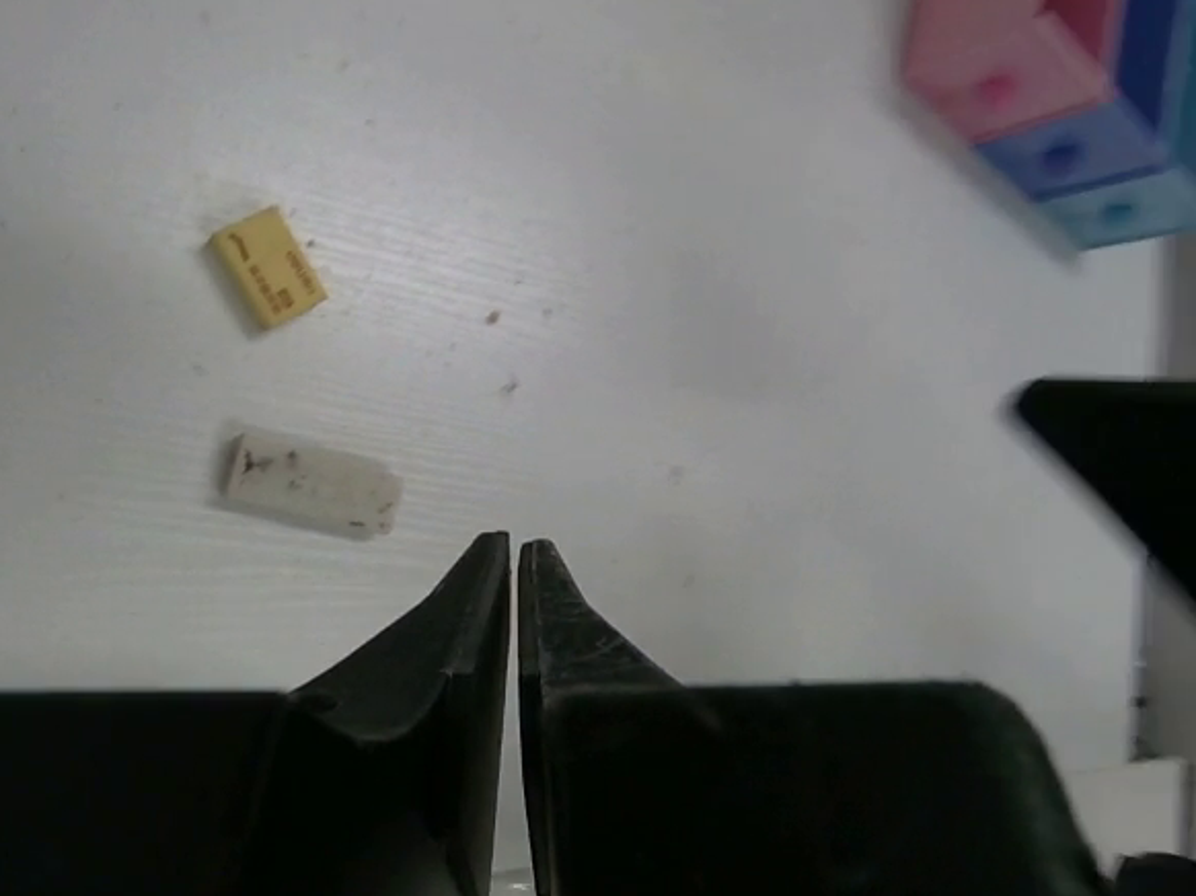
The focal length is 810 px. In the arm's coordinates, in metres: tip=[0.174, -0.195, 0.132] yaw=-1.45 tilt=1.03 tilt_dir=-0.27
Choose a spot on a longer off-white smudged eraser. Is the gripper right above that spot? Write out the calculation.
Longer off-white smudged eraser: pixel (307, 483)
Spot straight below the gripper: (316, 519)
Error right in the picture ≈ -0.004 m
Error up in the picture ≈ 0.012 m
Picture right, in the arm's axes = (cos(yaw), sin(yaw)) = (cos(-1.45), sin(-1.45)) = (0.121, -0.993)
Picture up, in the arm's axes = (-sin(yaw), cos(yaw)) = (0.993, 0.121)
Move = error right × picture right + error up × picture up = -0.004 × (0.121, -0.993) + 0.012 × (0.993, 0.121) = (0.011, 0.005) m
Goal = tip + move = (0.174, -0.195) + (0.011, 0.005) = (0.185, -0.190) m
Length of the move = √(0.011² + 0.005²) = 0.012 m
Lined up (within 0.02 m)? 0.012 < 0.02, so yes
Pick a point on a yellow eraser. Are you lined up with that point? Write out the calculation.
Yellow eraser: pixel (262, 253)
Spot straight below the gripper: (316, 519)
Error right in the picture ≈ -0.019 m
Error up in the picture ≈ 0.081 m
Picture right, in the arm's axes = (cos(yaw), sin(yaw)) = (cos(-1.45), sin(-1.45)) = (0.121, -0.993)
Picture up, in the arm's axes = (-sin(yaw), cos(yaw)) = (0.993, 0.121)
Move = error right × picture right + error up × picture up = -0.019 × (0.121, -0.993) + 0.081 × (0.993, 0.121) = (0.078, 0.029) m
Goal = tip + move = (0.174, -0.195) + (0.078, 0.029) = (0.252, -0.166) m
Length of the move = √(0.078² + 0.029²) = 0.083 m
Lined up (within 0.02 m)? 0.083 ≥ 0.02, so no
